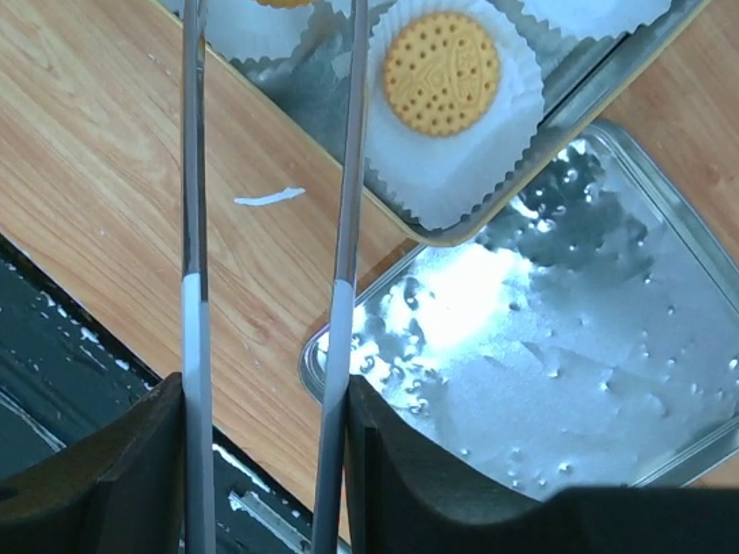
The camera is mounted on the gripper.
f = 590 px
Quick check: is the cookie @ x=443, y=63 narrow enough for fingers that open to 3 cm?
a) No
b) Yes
a
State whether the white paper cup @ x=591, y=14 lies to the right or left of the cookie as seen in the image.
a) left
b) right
b
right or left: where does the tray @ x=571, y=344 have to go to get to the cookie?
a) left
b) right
a
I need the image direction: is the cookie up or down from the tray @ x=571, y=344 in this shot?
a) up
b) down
a
